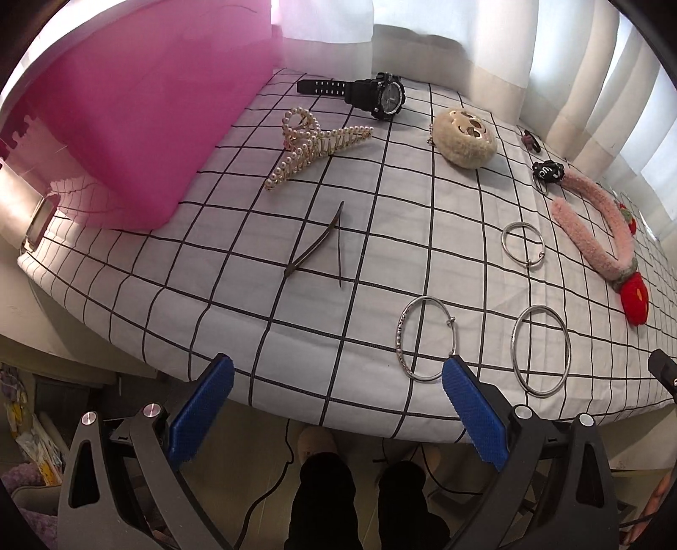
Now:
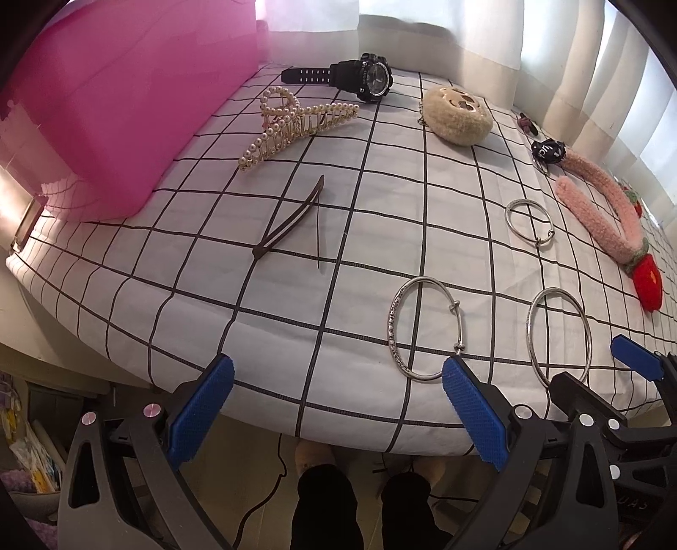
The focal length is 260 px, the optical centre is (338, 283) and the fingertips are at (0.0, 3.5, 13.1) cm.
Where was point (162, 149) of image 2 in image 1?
[186, 163]
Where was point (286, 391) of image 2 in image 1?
[312, 389]
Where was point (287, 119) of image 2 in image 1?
[309, 143]
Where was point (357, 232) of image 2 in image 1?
[372, 255]
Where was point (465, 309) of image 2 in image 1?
[460, 323]
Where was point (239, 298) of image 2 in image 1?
[272, 311]
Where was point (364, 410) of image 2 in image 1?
[374, 404]
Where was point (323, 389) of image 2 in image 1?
[342, 387]
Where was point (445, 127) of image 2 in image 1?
[453, 152]
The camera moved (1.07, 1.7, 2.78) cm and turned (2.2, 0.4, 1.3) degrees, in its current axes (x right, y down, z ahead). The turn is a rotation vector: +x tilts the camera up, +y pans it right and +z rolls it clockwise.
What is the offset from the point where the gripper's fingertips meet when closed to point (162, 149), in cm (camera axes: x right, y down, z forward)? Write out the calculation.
In image 1: (186, 163)
Lens distortion: too large to triangulate
Depth ~ 16.3 cm
Right of the camera ~ -15.1 cm
Down from the camera ~ -11.4 cm
Offset = (right, down, depth) - fingertips = (-15.1, -11.4, 16.3) - (0.0, 3.5, 13.1) = (-15.1, -14.9, 3.2) cm
Between the fingers? no
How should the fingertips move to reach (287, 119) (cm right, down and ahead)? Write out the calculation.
In image 1: (309, 143)
Lens distortion: too large to triangulate
Depth ~ 16.2 cm
Right of the camera ~ -3.8 cm
Down from the camera ~ -12.1 cm
Offset = (right, down, depth) - fingertips = (-3.8, -12.1, 16.2) - (0.0, 3.5, 13.1) = (-3.8, -15.6, 3.1) cm
Between the fingers? no
